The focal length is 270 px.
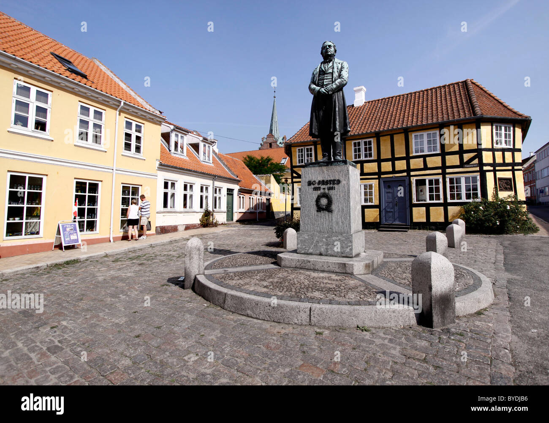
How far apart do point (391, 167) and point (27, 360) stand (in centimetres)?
1802

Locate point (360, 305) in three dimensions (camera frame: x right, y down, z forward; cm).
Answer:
(113, 123, 359)

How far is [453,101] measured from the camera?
54.5ft

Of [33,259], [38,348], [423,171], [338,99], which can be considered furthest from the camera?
[423,171]

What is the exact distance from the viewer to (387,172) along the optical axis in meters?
17.3

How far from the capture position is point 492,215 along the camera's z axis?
13.5m

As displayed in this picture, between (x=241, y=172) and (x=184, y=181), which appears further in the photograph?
(x=241, y=172)

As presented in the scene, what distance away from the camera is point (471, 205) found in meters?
14.3

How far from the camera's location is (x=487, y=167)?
1477 cm

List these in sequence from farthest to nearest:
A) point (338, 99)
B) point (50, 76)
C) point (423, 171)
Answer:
point (423, 171) → point (50, 76) → point (338, 99)

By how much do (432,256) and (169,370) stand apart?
131 inches

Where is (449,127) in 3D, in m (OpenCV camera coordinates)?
(9.91, -4.77, 15.52)

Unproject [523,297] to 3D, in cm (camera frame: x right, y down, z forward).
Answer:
(421, 145, 462)

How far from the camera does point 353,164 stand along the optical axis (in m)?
6.23

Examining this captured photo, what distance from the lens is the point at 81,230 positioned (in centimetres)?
1105

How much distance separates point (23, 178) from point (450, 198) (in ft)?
63.9

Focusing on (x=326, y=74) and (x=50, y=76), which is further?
(x=50, y=76)

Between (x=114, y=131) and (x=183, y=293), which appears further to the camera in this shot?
(x=114, y=131)

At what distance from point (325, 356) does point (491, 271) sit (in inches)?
223

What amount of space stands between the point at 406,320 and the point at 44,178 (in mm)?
11987

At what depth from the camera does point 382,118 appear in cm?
1833

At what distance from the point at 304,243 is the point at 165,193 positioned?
40.5 feet

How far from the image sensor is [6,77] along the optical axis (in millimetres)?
8727
